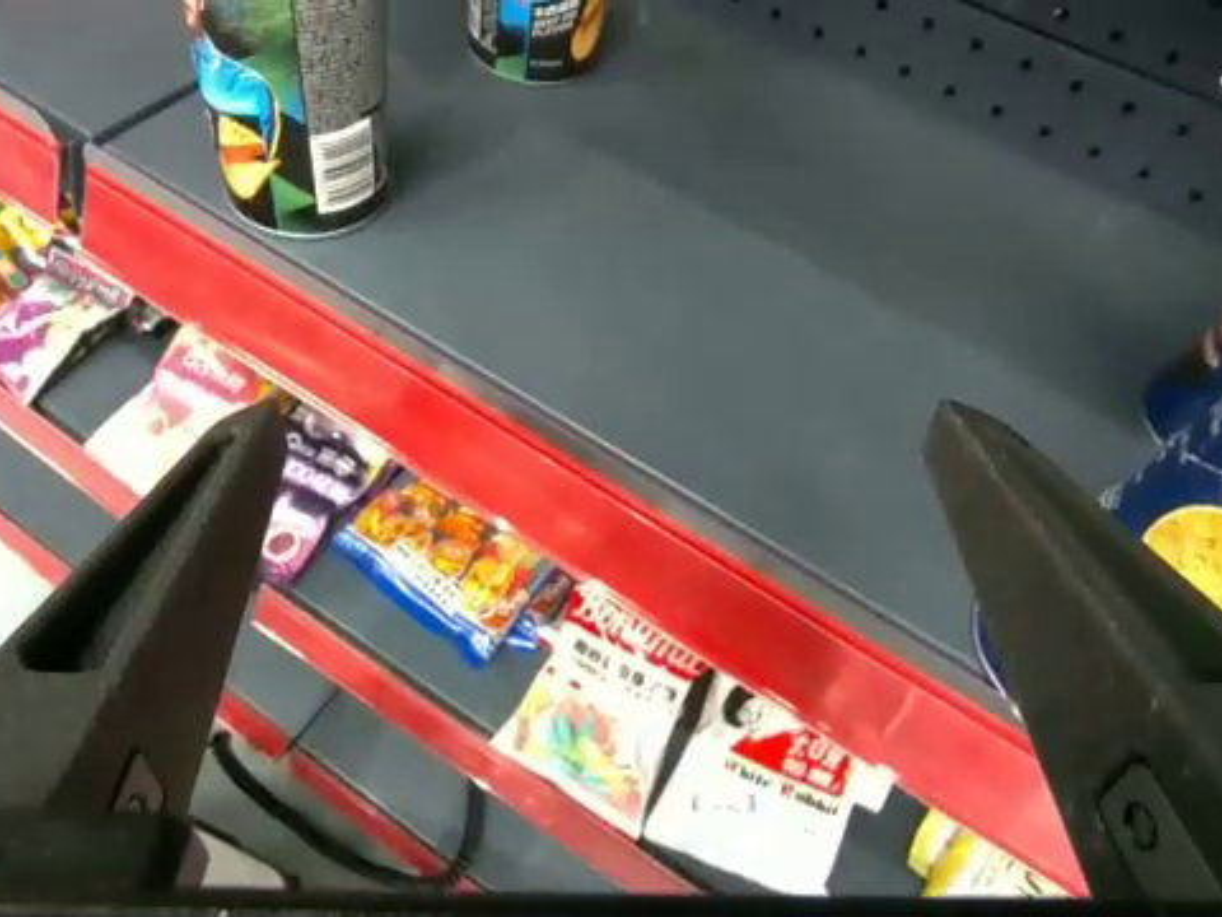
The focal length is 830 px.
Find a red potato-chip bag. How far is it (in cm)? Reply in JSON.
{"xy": [586, 729], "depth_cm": 63.6}
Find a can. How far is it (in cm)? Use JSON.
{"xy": [288, 52], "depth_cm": 26.2}
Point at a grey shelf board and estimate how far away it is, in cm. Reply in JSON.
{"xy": [724, 258], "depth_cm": 34.7}
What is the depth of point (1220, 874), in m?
0.065
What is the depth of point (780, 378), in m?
0.313
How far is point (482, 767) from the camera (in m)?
0.647
